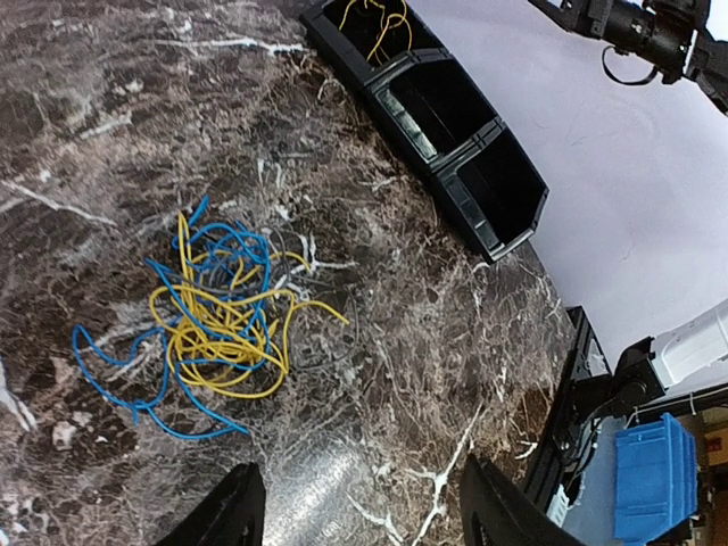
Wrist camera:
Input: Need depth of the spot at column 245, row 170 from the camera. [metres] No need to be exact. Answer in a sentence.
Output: As far as I can tell, the spot at column 245, row 170 is 0.30 m from the camera.
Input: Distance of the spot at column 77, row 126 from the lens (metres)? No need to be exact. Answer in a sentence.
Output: The camera sees the spot at column 77, row 126 at a depth of 0.22 m.
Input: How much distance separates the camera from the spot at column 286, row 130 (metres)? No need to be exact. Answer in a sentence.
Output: Relative to the camera, the spot at column 286, row 130 sits at a depth of 0.34 m.
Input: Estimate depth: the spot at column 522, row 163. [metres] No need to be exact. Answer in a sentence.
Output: The camera depth at the spot at column 522, row 163 is 0.49 m.
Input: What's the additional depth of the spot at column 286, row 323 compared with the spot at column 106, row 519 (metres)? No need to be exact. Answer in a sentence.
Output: The extra depth of the spot at column 286, row 323 over the spot at column 106, row 519 is 0.12 m.
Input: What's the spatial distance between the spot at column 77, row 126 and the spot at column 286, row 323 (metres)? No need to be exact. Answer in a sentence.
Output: Between the spot at column 77, row 126 and the spot at column 286, row 323, the distance is 0.21 m.
